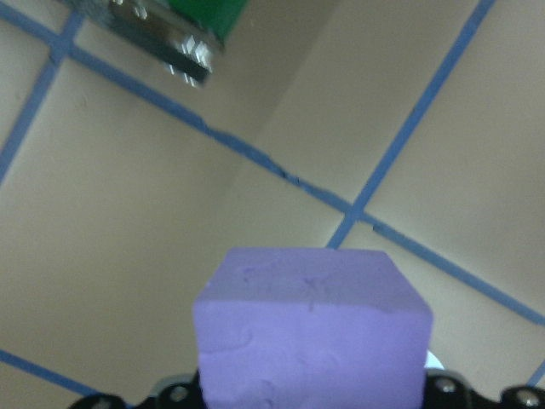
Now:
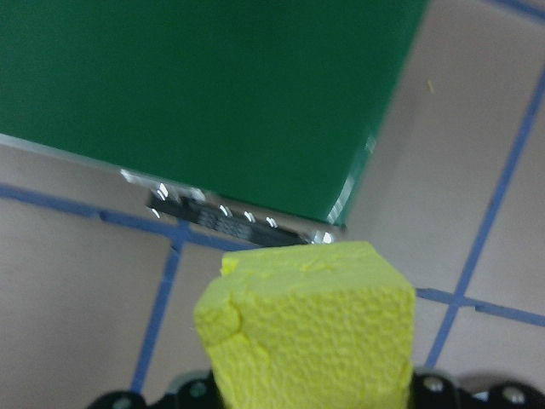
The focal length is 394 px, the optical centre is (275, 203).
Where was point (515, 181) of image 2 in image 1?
[445, 94]
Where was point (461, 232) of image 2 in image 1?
[375, 135]
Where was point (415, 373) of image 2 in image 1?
on the gripper
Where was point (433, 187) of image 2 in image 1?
[354, 74]
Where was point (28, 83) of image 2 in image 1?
out of view
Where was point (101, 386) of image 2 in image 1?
out of view
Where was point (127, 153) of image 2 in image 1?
out of view
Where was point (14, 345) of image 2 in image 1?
out of view
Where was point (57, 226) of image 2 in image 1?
out of view
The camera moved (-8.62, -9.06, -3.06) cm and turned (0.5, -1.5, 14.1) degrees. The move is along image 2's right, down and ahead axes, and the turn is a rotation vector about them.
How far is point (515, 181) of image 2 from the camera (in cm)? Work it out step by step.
In image 1: (445, 94)
Lens distortion: small
With the camera's turn undone = (445, 94) rotated by (-0.5, 1.5, -14.1) degrees = (425, 57)
Shift in y = 57 - 181 = -124 px
Pixels from centre = 57 - 203 = -146 px
Depth = (focal length * move down - pixels from centre * move ahead) / shift = (394 * (-9.06) - (-146) * (-3.06)) / (-124) = (-3569.64 - 446.76) / (-124) = -4016.4 / (-124) = 32.4 cm
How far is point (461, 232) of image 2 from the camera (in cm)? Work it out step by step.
In image 1: (375, 135)
Lens distortion: small
With the camera's turn undone = (375, 135) rotated by (-0.5, 1.5, -14.1) degrees = (366, 114)
Shift in y = 114 - 232 = -118 px
Pixels from centre = 114 - 203 = -89 px
Depth = (focal length * move down - pixels from centre * move ahead) / shift = (394 * (-9.06) - (-89) * (-3.06)) / (-118) = (-3569.64 - 272.34) / (-118) = -3841.98 / (-118) = 32.6 cm
